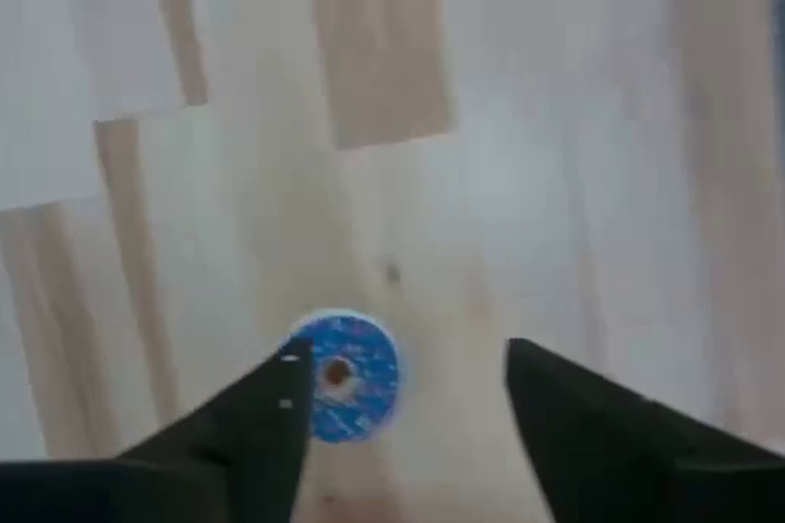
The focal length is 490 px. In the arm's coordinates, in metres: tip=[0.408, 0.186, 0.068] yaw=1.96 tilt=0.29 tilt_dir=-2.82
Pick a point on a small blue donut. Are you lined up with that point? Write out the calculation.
Small blue donut: at (339, 374)
Going straight down, the gripper lands at: (385, 305)
Offset right in the image ~ -0.017 m
Offset up in the image ~ -0.023 m
Image right, in the arm's axes = (cos(yaw), sin(yaw)) = (cos(1.96), sin(1.96)) = (-0.379, 0.925)
Image up, in the arm's axes = (-sin(yaw), cos(yaw)) = (-0.925, -0.379)
Move = offset right * image right + offset up * image up = -0.017 * (-0.379, 0.925) + (-0.023) * (-0.925, -0.379) = (0.028, -0.007) m
Goal = tip + move = (0.408, 0.186) + (0.028, -0.007) = (0.436, 0.179) m
Length of the move = sqrt(0.028**2 + (-0.007)**2) = 0.029 m
Lined up (within 0.02 m)? 0.029 >= 0.02, so no
